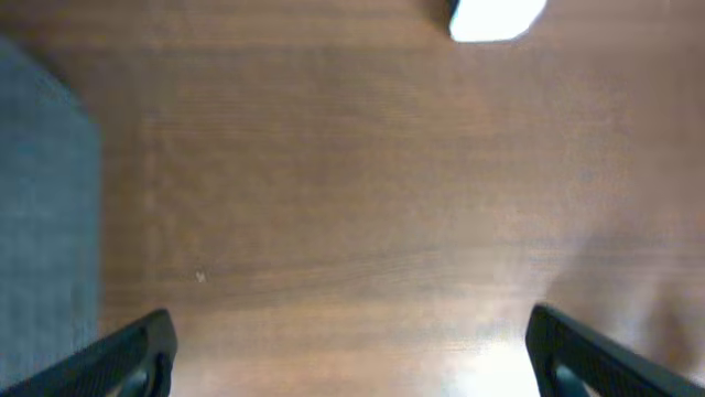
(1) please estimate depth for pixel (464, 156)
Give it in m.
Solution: The depth is 0.392m.
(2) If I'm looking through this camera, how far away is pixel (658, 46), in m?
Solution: It's roughly 0.428m from the lens.
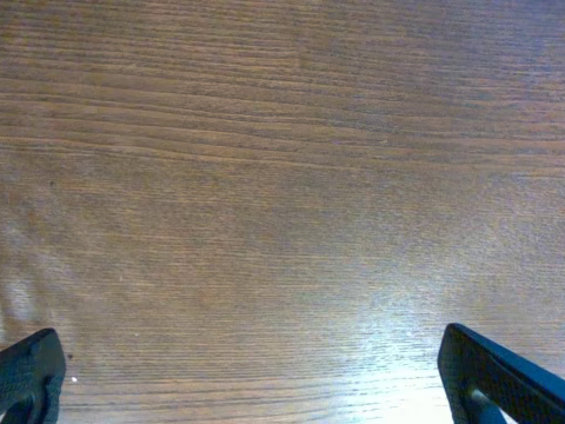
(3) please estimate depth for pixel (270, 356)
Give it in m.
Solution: The depth is 0.241m.
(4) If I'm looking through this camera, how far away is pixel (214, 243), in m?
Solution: It's roughly 0.221m from the lens.
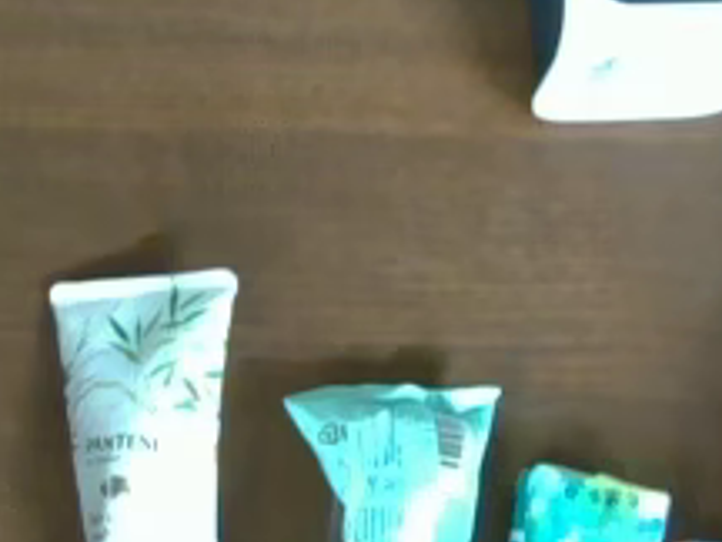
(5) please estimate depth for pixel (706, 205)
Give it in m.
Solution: The depth is 0.488m.
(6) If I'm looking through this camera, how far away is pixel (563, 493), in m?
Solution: It's roughly 0.420m from the lens.
